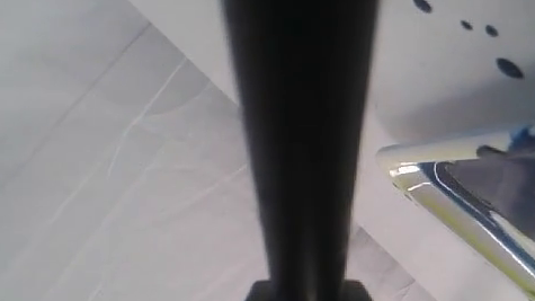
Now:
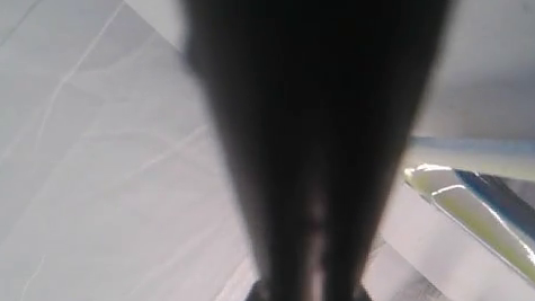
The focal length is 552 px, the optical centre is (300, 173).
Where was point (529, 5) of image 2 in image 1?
[425, 66]
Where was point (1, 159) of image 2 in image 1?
[80, 187]
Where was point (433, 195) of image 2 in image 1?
[409, 191]
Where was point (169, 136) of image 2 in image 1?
[217, 172]
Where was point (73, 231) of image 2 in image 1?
[133, 252]
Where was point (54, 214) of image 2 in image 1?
[119, 236]
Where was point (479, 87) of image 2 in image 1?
[421, 112]
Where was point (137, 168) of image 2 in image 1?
[189, 199]
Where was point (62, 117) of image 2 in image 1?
[131, 153]
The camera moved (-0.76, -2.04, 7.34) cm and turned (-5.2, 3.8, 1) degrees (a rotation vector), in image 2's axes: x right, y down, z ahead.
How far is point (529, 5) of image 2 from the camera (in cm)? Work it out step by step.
Match in image 1: (425, 66)
Lens distortion: small
Corrected for the turn = (425, 66) rotated by (5.2, -3.8, -1) degrees = (387, 13)
Shift in x = 387 - 529 = -142 px
Pixels from centre = 387 - 300 = 87 px
Depth = (focal length * move right - pixels from centre * move ahead) / shift = (552 * (-0.76) - 87 * 7.34) / (-142) = (-419.52 - 638.58) / (-142) = -1058.1 / (-142) = 7.5 cm
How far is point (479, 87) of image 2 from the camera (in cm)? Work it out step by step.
Match in image 1: (421, 112)
Lens distortion: small
Corrected for the turn = (421, 112) rotated by (5.2, -3.8, -1) degrees = (383, 60)
Shift in x = 383 - 479 = -96 px
Pixels from centre = 383 - 300 = 83 px
Depth = (focal length * move right - pixels from centre * move ahead) / shift = (552 * (-0.76) - 83 * 7.34) / (-96) = (-419.52 - 609.22) / (-96) = -1028.74 / (-96) = 10.7 cm
